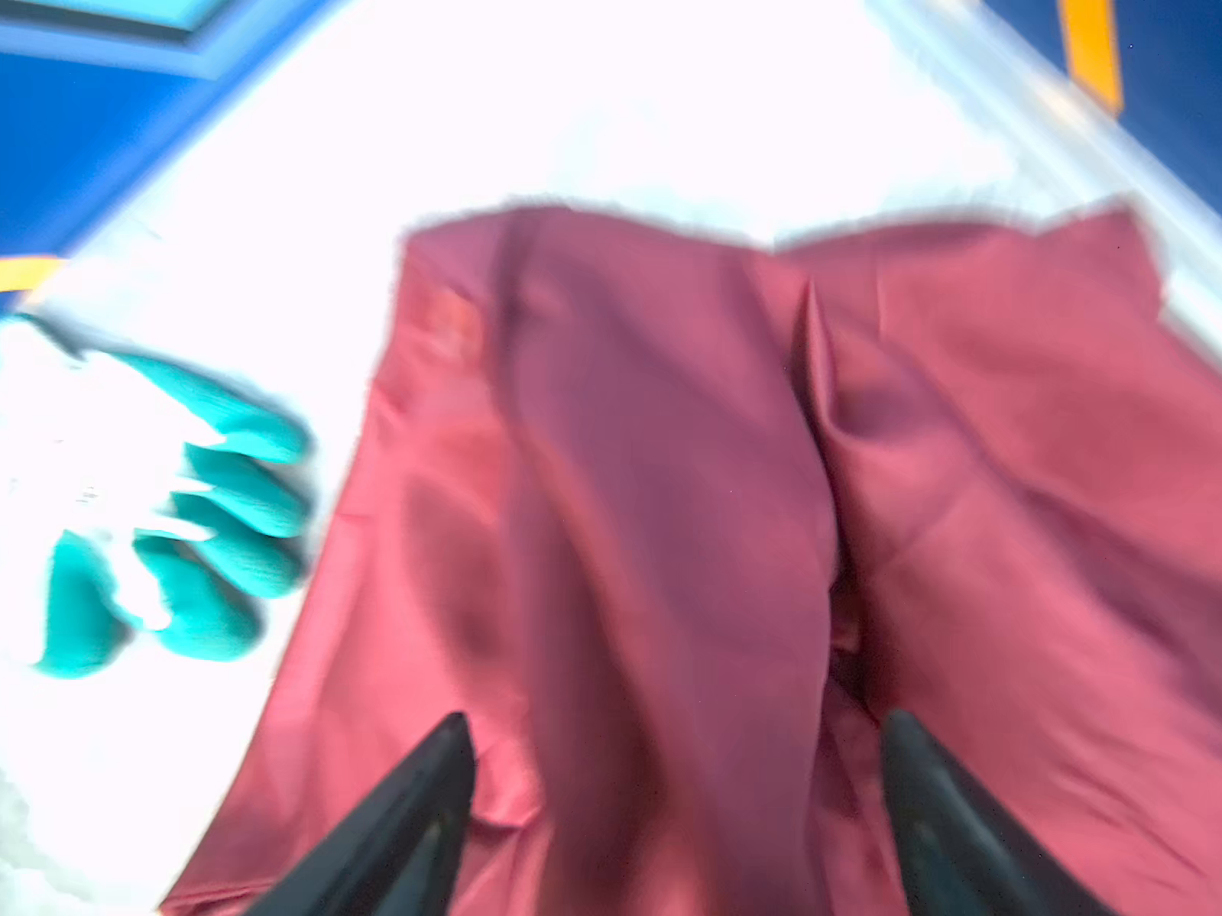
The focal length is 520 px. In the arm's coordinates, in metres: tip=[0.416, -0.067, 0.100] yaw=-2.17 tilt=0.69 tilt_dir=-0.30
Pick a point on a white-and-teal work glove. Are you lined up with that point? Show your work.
White-and-teal work glove: pixel (140, 520)
Going straight down, the gripper lands at: (728, 648)
Error right in the image ≈ -0.245 m
Error up in the image ≈ 0.042 m
Image right, in the arm's axes = (cos(yaw), sin(yaw)) = (cos(-2.17), sin(-2.17)) = (-0.564, -0.826)
Image up, in the arm's axes = (-sin(yaw), cos(yaw)) = (0.826, -0.564)
Move = error right × image right + error up × image up = -0.245 × (-0.564, -0.826) + 0.042 × (0.826, -0.564) = (0.173, 0.179) m
Target = tip + move = (0.416, -0.067) + (0.173, 0.179) = (0.589, 0.112) m
Length of the move = √(0.173² + 0.179²) = 0.249 m
Lined up (within 0.02 m)? 0.249 ≥ 0.02, so no
